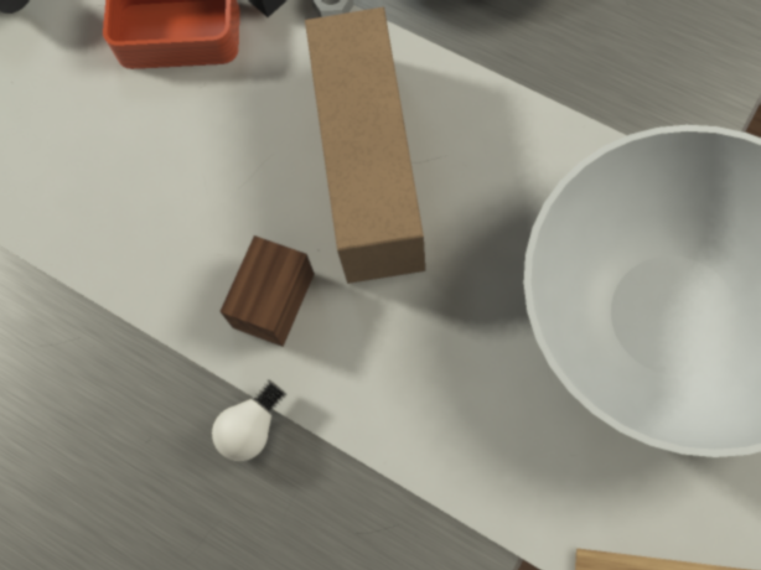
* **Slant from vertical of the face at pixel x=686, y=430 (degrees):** 35
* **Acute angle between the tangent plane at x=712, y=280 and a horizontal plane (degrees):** 0
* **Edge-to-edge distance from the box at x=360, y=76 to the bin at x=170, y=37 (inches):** 1.7
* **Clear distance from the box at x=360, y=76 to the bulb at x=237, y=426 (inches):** 2.4
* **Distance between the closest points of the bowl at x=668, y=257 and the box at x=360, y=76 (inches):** 1.8
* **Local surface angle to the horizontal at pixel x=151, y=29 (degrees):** 0
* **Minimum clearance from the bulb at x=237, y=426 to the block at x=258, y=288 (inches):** 0.7
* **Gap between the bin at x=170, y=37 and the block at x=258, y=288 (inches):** 4.3
